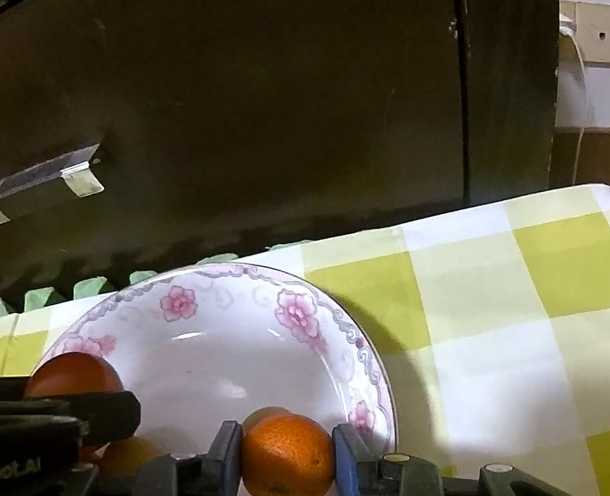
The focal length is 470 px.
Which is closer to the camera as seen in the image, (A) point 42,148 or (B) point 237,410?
(B) point 237,410

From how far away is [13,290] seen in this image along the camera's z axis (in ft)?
0.992

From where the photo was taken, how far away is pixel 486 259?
224 millimetres

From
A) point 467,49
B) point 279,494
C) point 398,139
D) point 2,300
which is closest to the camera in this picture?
point 279,494

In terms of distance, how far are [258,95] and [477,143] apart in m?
0.108

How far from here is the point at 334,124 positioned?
222 mm

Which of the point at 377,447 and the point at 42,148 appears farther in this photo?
the point at 42,148

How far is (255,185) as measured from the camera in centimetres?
24.8

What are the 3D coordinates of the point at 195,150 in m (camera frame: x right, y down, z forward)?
(-0.055, -0.050, 0.233)

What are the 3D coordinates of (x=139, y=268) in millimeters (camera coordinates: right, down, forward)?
(-104, 11, 287)

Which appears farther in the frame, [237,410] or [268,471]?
[237,410]

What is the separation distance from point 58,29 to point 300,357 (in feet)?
0.621

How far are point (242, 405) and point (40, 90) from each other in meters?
0.184

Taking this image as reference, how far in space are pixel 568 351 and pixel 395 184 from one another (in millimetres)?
120

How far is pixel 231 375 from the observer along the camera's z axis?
0.208m

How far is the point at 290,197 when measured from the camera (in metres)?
0.252

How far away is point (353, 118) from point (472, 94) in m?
0.058

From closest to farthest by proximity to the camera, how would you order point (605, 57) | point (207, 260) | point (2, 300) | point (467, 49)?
point (467, 49) < point (207, 260) < point (2, 300) < point (605, 57)

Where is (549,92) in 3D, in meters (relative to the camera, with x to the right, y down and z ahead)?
(0.117, -0.079, 0.199)

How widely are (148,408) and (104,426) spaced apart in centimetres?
6.7

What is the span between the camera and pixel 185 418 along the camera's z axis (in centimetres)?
19.9

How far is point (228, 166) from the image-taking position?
9.44 inches

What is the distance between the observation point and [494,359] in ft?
0.622
